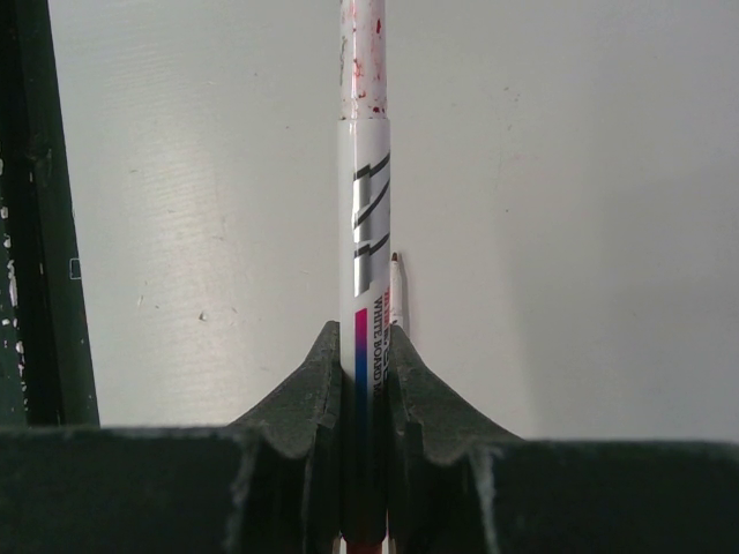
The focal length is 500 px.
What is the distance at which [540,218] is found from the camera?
0.269 metres

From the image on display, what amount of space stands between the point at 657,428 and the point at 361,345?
227 millimetres

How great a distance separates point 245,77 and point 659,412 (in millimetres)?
293

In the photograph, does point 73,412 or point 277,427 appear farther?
point 73,412

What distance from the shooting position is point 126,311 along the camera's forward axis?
11.29 inches

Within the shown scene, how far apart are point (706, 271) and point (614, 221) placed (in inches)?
2.11

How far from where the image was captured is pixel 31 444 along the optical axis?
0.111ft

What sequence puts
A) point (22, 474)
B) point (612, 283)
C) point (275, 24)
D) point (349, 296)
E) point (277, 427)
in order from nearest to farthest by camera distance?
point (22, 474)
point (277, 427)
point (349, 296)
point (612, 283)
point (275, 24)

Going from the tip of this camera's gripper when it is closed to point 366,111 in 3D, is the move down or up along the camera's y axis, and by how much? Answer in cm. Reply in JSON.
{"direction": "up", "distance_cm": 4.7}

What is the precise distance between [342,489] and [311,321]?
0.179 meters

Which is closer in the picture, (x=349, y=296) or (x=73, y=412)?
(x=349, y=296)

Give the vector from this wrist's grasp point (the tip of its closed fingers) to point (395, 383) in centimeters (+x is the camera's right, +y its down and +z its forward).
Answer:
(0.6, 0.4, -5.0)

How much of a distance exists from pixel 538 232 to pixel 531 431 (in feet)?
0.347

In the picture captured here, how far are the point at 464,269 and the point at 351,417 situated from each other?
183 mm

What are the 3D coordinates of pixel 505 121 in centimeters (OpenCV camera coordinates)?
(7.5, -8.6, 27.4)

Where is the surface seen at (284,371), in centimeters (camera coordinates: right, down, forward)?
(-4.7, 5.2, 27.6)

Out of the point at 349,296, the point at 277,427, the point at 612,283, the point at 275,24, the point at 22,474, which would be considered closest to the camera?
the point at 22,474

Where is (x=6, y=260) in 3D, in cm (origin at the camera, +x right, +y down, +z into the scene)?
(-21.5, -1.0, 29.3)

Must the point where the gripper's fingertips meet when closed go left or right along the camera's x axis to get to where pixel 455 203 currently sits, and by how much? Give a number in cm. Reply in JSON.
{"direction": "right", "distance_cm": 4.8}

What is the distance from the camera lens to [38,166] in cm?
30.5

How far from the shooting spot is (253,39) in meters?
0.291

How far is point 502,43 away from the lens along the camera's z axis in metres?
0.278

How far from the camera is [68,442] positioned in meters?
0.034

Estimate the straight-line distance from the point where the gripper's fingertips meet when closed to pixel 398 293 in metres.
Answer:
0.120

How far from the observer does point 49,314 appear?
298mm

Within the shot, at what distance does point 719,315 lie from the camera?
0.257 metres

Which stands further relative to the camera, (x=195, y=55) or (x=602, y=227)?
(x=195, y=55)
